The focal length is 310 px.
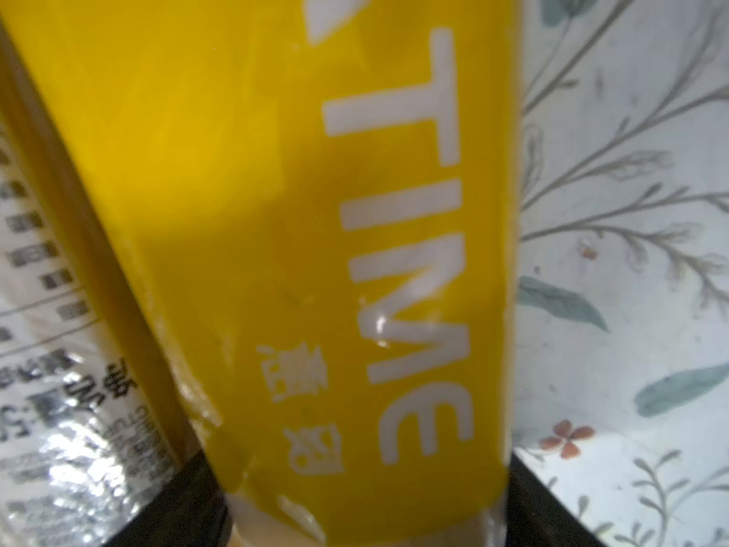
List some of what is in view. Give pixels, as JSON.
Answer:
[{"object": "yellow spaghetti bag", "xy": [314, 238]}]

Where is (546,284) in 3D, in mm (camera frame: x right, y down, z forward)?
(46, 3, 78)

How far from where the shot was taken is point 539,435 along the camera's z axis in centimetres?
9.6

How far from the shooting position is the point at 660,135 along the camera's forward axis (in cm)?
6.6

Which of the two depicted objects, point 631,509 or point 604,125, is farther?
point 631,509

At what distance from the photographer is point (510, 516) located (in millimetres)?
74

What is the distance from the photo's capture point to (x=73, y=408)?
64mm

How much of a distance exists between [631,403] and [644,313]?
1.10 inches

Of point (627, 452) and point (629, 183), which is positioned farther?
point (627, 452)

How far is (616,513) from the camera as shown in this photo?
10.7cm

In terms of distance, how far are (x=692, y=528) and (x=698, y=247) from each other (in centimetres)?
10.0

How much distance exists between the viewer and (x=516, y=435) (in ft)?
0.32

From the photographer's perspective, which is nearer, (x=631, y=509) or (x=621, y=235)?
(x=621, y=235)

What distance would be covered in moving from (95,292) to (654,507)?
0.17 m

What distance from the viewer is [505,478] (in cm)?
7.2

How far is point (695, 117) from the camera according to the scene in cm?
6.5

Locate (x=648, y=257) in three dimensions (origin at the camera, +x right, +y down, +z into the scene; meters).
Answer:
(0.069, -0.004, 0.075)
